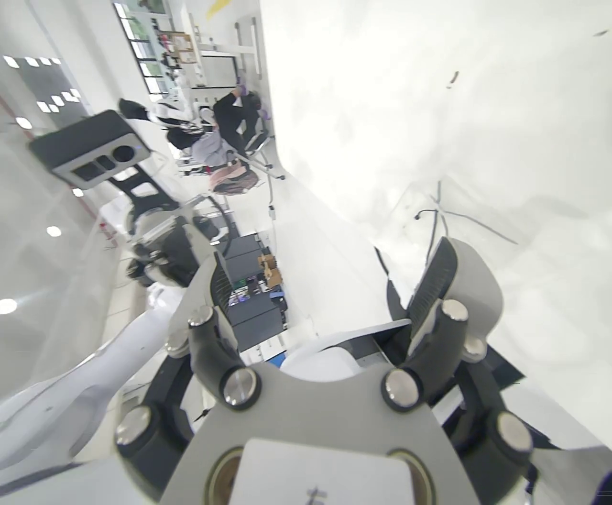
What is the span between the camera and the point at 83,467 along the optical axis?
28.8 centimetres

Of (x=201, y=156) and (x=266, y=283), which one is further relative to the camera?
(x=266, y=283)

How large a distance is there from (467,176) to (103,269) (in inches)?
285.41

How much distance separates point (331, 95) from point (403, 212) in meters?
0.207

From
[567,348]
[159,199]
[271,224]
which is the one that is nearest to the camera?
[567,348]

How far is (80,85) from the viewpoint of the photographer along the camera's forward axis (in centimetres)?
424.0

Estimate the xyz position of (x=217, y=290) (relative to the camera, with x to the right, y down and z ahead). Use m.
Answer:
(-0.048, 0.025, 0.096)

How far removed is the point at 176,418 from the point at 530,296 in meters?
0.232

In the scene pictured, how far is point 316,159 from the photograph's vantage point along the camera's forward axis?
412mm

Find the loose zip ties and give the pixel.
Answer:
[435, 225]

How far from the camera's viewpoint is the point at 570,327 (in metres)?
0.152

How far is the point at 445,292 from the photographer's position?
75mm

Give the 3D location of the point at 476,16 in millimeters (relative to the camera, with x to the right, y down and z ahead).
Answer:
(106, -153, 148)

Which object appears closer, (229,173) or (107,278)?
(229,173)

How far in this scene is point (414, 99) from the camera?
0.205 meters

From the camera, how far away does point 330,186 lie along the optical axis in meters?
0.396

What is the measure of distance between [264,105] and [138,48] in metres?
4.009

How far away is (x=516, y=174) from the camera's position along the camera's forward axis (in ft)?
0.506
